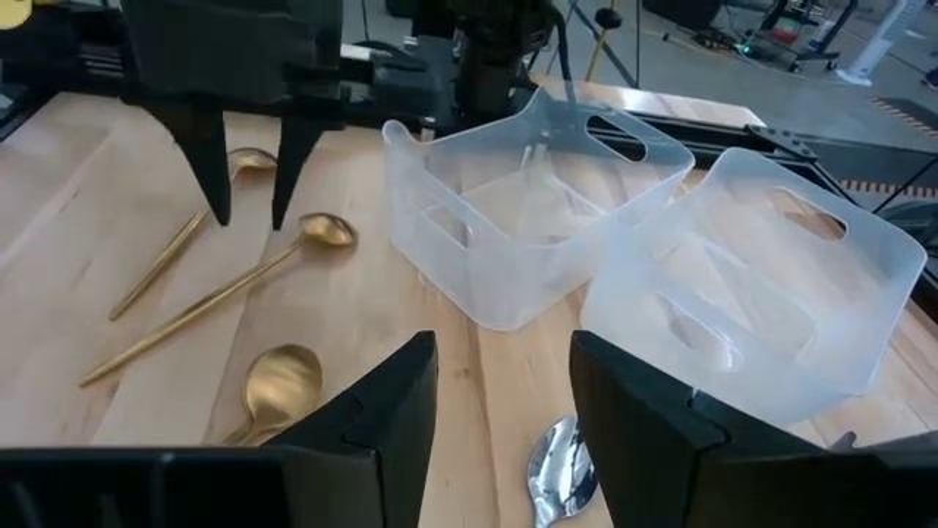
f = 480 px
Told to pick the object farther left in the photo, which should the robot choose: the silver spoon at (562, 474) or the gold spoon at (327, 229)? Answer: The gold spoon
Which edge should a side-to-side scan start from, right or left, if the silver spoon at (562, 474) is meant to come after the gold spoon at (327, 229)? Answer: Left
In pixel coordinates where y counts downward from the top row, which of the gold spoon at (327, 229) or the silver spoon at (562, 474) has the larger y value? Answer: The silver spoon
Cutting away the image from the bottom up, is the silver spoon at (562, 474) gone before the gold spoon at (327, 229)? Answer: Yes
